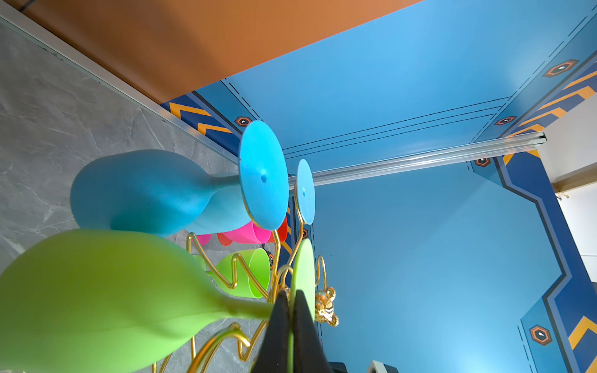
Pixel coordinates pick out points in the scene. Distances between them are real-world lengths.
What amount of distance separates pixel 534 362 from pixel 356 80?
864 millimetres

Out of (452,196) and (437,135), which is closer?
(437,135)

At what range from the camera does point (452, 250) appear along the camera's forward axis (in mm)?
701

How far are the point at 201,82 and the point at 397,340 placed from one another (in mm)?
903

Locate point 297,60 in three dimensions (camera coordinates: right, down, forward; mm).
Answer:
(11, -209, 381)

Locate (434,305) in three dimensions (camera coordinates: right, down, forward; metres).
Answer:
(0.468, 0.375, 0.682)

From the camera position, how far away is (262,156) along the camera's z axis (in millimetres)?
159

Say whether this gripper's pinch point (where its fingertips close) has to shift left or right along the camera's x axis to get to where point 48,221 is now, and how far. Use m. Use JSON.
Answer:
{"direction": "left", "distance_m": 0.302}

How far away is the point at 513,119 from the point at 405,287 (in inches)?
22.71

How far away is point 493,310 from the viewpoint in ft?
2.071

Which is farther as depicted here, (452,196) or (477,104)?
(452,196)

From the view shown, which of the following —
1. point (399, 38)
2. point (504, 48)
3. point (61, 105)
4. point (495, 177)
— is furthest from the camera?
point (495, 177)

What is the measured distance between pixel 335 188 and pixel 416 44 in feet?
1.936

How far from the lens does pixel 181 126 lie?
488mm

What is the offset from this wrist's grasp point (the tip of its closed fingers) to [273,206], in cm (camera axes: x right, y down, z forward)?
(-1.3, -3.4, 6.7)

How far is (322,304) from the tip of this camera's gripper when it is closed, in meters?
0.098

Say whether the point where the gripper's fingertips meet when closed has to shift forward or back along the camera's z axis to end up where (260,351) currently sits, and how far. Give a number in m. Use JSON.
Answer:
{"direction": "back", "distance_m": 0.031}

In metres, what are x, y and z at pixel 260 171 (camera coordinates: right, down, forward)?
(-0.023, -0.008, 0.154)

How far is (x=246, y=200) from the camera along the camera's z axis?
12.8 centimetres

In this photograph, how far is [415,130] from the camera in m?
0.629

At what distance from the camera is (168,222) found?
16.9 centimetres

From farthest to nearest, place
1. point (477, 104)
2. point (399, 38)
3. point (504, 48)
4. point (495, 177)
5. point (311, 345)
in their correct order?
point (495, 177), point (477, 104), point (504, 48), point (399, 38), point (311, 345)

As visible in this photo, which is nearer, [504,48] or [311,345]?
[311,345]

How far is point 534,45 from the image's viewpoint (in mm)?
381

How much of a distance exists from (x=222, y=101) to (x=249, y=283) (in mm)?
359

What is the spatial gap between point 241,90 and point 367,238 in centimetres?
66.3

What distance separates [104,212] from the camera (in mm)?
162
